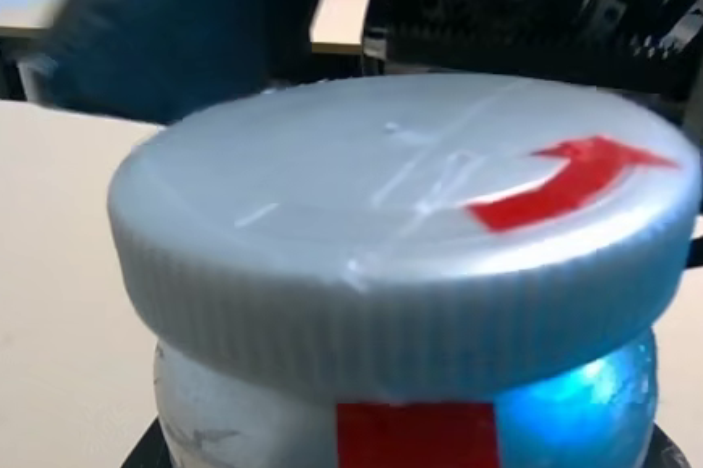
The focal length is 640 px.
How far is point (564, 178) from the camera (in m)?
0.065
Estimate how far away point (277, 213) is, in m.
0.063
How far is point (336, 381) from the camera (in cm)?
5.9
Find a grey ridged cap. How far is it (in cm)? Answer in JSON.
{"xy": [311, 244], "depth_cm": 5.9}
